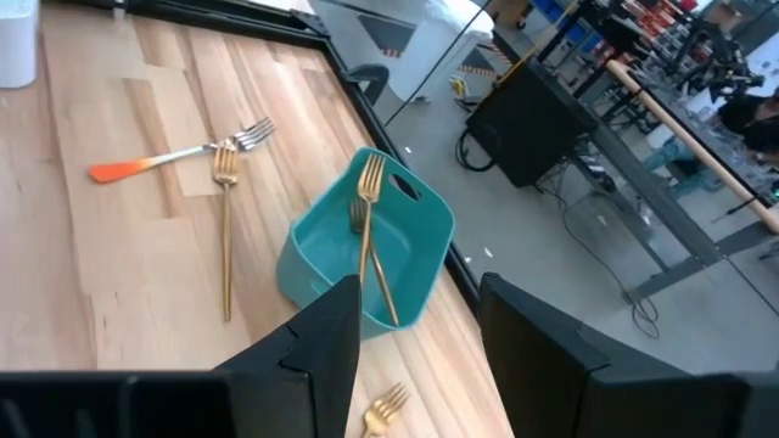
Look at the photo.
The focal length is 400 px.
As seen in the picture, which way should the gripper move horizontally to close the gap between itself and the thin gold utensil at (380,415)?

Left

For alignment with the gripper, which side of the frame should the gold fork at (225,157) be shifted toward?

Right

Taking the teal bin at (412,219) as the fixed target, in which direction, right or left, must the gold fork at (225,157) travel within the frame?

Right

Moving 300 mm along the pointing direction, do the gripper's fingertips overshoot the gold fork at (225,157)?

No

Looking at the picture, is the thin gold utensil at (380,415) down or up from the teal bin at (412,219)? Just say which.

Down

